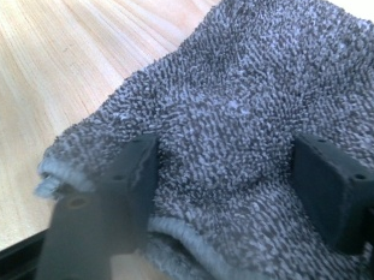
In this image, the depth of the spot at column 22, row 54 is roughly 0.166 metres.
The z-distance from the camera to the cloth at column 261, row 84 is 0.093 metres.
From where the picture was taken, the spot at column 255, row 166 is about 0.083 metres away.
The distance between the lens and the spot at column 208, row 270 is 0.070 metres.
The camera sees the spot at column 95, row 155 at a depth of 0.093 metres.
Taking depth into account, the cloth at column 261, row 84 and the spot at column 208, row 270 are 0.064 metres apart.
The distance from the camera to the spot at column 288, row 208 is 0.076 metres.
